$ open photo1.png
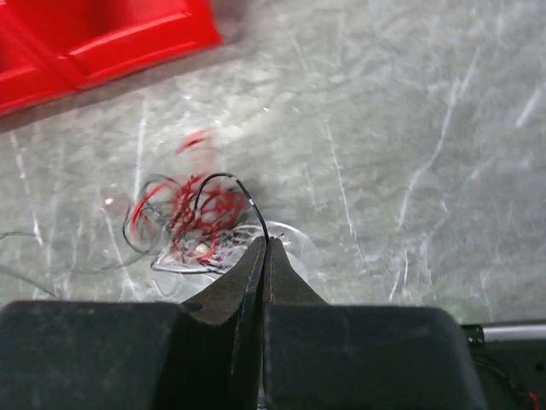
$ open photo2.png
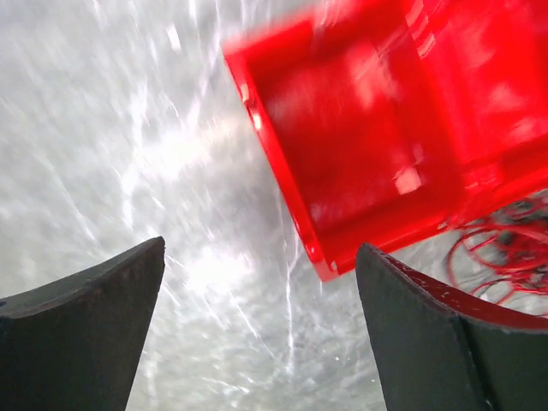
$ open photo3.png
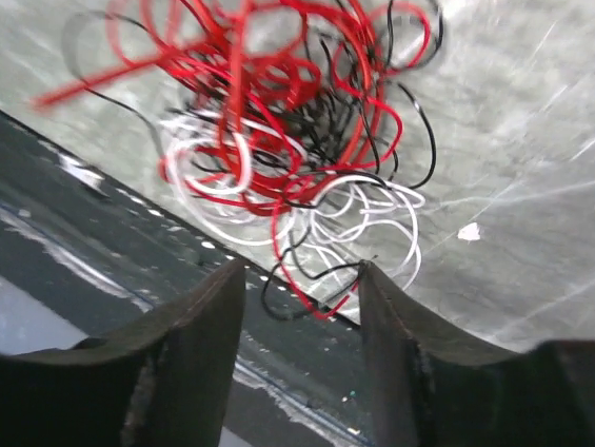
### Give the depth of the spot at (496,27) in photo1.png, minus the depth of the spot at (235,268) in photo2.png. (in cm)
-8.5 centimeters.

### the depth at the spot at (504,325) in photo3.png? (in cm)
18.9 centimeters.

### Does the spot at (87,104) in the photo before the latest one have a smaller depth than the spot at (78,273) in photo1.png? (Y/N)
Y.

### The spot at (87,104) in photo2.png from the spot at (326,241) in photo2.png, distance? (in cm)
22.6 centimeters.

